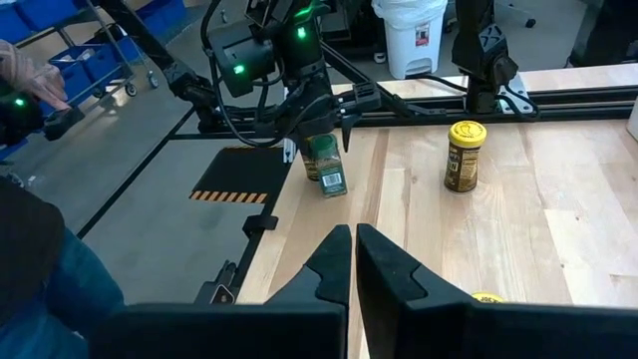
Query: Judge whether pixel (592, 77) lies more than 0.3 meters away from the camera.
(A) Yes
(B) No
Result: A
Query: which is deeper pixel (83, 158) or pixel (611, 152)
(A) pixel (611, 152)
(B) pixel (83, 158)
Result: B
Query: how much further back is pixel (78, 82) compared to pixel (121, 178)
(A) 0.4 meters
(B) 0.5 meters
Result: B
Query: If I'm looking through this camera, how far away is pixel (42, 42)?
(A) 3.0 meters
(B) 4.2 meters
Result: A
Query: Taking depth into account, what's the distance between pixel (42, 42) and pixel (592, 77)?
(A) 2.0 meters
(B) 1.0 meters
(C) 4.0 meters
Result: C
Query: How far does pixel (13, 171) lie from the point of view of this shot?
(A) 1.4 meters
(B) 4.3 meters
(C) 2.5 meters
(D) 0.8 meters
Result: C
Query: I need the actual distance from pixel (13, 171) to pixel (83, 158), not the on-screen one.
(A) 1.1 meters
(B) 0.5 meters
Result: B
